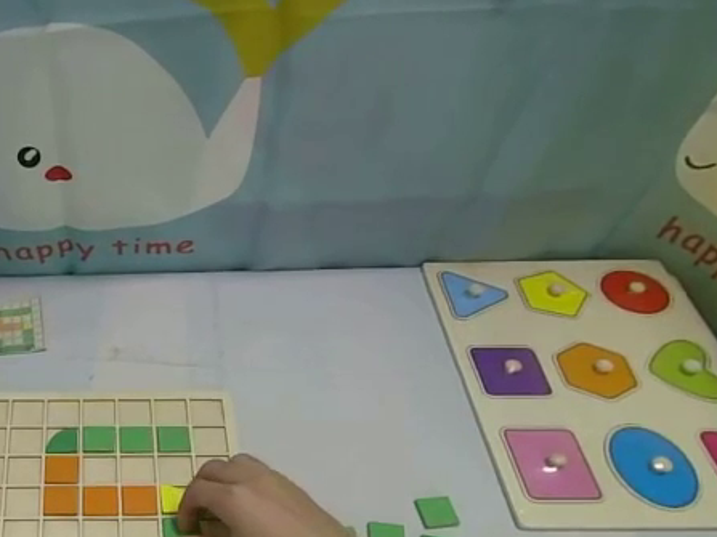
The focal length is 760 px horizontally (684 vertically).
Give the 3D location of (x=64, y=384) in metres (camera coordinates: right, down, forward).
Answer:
(-0.235, 0.102, 0.601)

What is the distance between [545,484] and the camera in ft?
2.119

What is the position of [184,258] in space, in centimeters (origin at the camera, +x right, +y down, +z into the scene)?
(-15.5, -1.4, 71.4)

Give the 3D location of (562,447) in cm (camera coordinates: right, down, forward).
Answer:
(15.5, 15.9, 67.6)

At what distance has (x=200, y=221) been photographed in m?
0.680

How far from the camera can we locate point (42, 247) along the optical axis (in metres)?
0.652

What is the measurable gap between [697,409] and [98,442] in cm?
48.9

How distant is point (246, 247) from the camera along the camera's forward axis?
723 millimetres

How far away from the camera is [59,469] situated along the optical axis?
54.0 cm

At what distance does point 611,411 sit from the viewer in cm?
71.8

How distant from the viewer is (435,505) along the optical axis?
0.608 metres

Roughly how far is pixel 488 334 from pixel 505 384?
0.060m

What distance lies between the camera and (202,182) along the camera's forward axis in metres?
0.636

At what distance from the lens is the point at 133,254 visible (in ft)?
2.275

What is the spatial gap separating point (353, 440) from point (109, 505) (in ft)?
0.676
